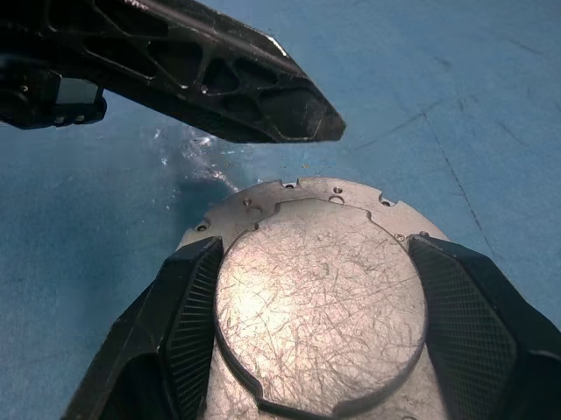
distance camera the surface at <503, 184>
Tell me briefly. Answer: It's 175 millimeters away.
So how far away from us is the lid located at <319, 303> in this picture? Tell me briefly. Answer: Roughly 86 millimeters.
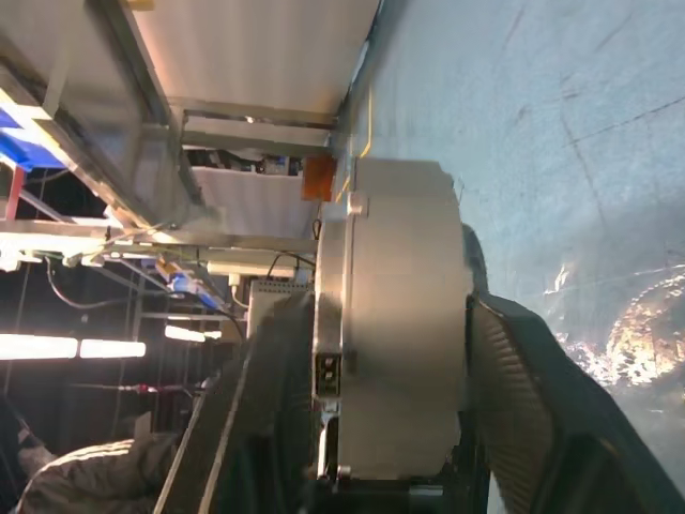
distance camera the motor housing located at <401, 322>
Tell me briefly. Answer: It's 86 millimeters away.
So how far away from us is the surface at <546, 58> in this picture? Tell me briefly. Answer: Roughly 235 millimeters.
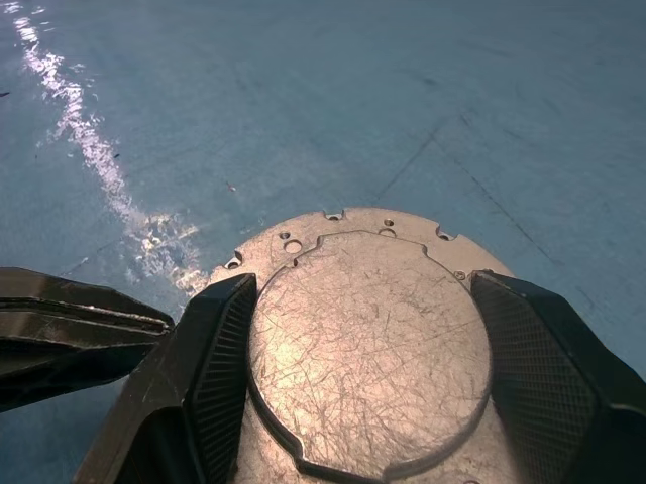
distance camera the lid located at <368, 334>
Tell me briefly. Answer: It's 90 millimeters away.
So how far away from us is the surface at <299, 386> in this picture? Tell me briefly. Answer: Roughly 83 millimeters.
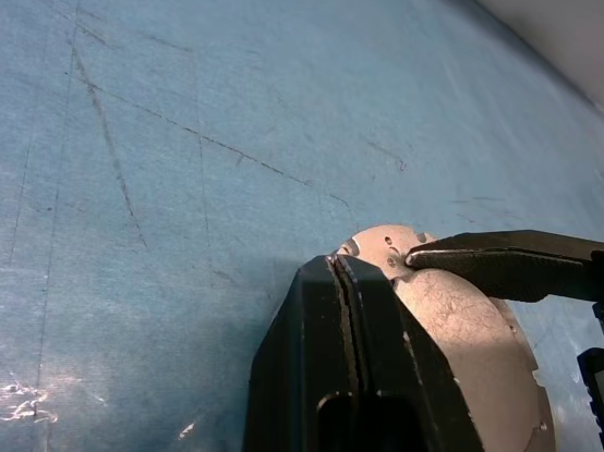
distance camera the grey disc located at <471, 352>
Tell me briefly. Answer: It's 117 millimeters away.
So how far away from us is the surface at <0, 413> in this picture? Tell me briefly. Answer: Roughly 90 millimeters.
